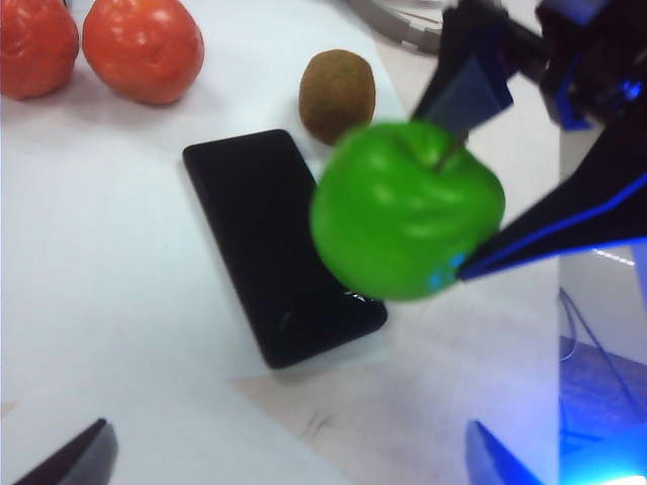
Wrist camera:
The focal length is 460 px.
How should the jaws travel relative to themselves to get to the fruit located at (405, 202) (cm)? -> right 3.6 centimetres / up 0.8 centimetres / forward 9.6 centimetres
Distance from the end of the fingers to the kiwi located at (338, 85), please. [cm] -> approx. 27.2 centimetres
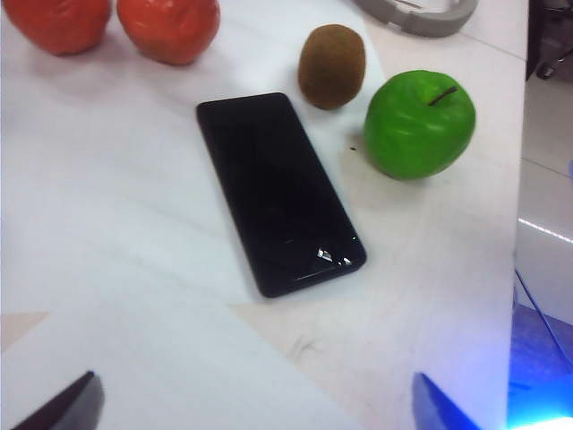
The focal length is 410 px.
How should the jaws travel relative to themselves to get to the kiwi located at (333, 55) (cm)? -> right 3.8 centimetres / up 3.3 centimetres / forward 28.2 centimetres
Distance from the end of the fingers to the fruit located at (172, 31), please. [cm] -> approx. 28.8 centimetres
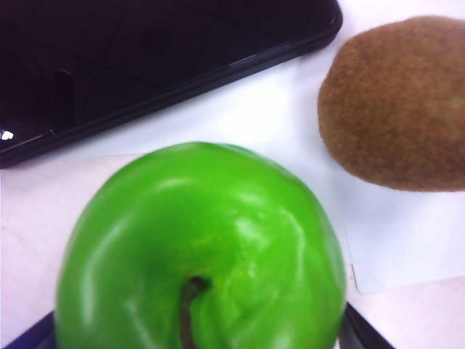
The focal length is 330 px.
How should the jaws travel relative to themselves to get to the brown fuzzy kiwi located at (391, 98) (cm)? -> right 5.3 centimetres / up 5.0 centimetres / forward 3.3 centimetres
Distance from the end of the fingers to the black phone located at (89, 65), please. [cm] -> approx. 10.8 centimetres
